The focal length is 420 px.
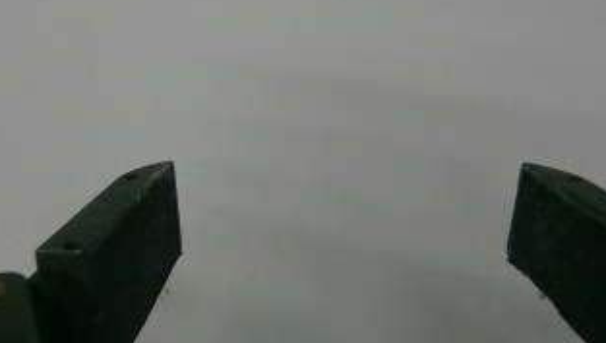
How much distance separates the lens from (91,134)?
0.162 m

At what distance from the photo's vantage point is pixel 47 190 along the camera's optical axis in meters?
0.149

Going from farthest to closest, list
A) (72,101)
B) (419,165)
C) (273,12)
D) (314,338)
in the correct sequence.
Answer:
(273,12), (72,101), (419,165), (314,338)

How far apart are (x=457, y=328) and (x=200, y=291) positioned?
0.076 metres

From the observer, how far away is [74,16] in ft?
0.659

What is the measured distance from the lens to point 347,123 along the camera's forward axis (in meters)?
0.160

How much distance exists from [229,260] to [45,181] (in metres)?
0.076

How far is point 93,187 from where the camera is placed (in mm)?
150

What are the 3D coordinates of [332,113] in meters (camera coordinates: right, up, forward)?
(0.011, 0.023, 0.163)

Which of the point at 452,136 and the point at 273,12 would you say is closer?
the point at 452,136

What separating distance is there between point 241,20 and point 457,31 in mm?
99

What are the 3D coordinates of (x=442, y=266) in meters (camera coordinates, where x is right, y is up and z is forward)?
(0.043, -0.029, 0.130)

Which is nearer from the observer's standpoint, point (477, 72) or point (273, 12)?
point (477, 72)

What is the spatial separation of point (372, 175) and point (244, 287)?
57 millimetres

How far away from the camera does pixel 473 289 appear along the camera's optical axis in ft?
0.413

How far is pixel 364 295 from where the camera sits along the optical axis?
0.414ft

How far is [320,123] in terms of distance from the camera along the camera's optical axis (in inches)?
6.34

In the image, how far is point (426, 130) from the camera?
0.516 ft

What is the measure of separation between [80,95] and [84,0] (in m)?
0.066

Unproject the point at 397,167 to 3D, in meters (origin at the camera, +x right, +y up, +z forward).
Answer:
(0.034, 0.001, 0.149)

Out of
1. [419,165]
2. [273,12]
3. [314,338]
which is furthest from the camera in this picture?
[273,12]

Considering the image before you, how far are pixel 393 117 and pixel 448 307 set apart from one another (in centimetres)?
7.2
